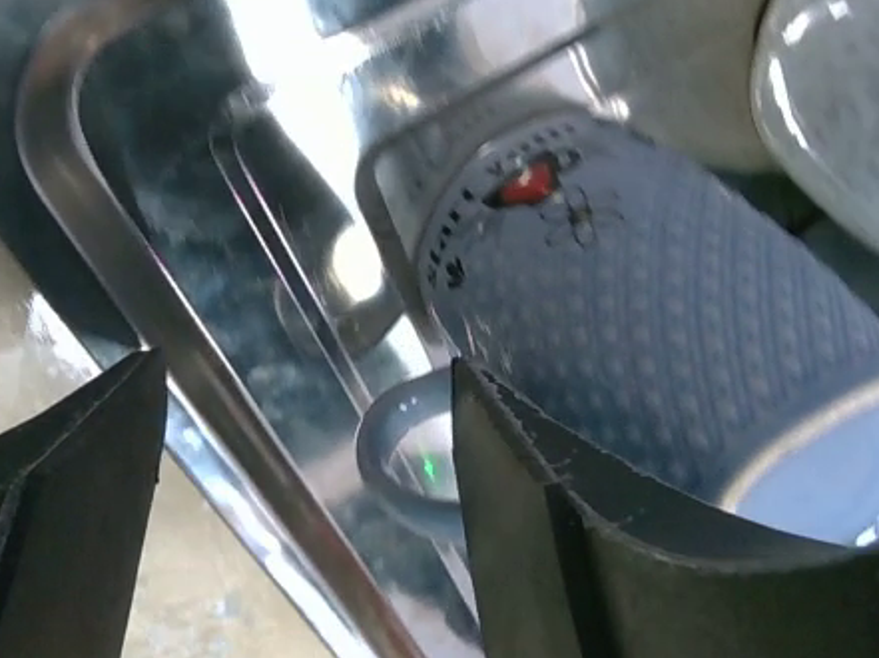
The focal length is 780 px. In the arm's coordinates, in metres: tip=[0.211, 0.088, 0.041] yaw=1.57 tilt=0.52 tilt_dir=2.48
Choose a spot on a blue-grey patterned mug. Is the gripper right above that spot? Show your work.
Blue-grey patterned mug: at (590, 266)
Going straight down, the gripper lands at: (268, 298)
Offset right in the image ≈ 0.048 m
Offset up in the image ≈ 0.022 m
Image right, in the arm's axes = (cos(yaw), sin(yaw)) = (cos(1.57), sin(1.57)) = (0.001, 1.000)
Image up, in the arm's axes = (-sin(yaw), cos(yaw)) = (-1.000, 0.001)
Move = offset right × image right + offset up × image up = 0.048 × (0.001, 1.000) + 0.022 × (-1.000, 0.001) = (-0.022, 0.048) m
Target = tip + move = (0.211, 0.088) + (-0.022, 0.048) = (0.189, 0.136) m
Distance to move = √((-0.022)² + 0.048²) = 0.053 m
Lined up (within 0.02 m)? 0.053 ≥ 0.02, so no
